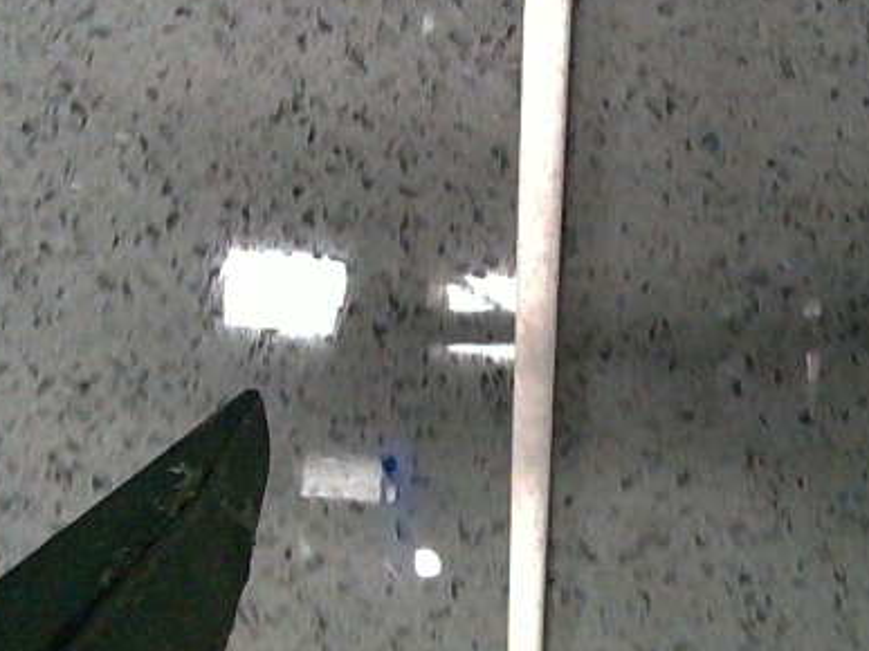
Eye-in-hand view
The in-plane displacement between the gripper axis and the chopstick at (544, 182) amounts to 8 mm to the left and 6 mm up.
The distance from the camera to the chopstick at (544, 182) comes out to 135 mm.
